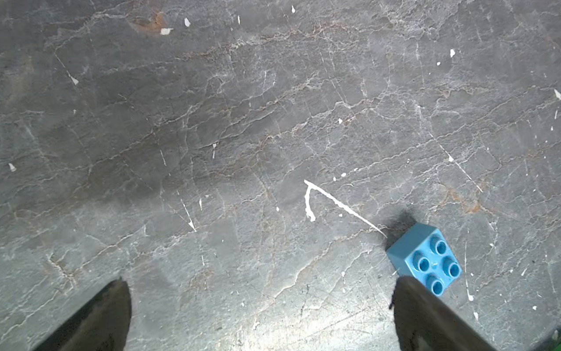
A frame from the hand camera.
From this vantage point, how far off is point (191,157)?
Approximately 6.9 inches
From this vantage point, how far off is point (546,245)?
Approximately 10.1 inches
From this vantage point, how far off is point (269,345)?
Approximately 7.6 inches
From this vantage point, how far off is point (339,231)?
Approximately 8.0 inches
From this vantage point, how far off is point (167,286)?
Approximately 6.8 inches
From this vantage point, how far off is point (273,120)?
Approximately 7.4 inches
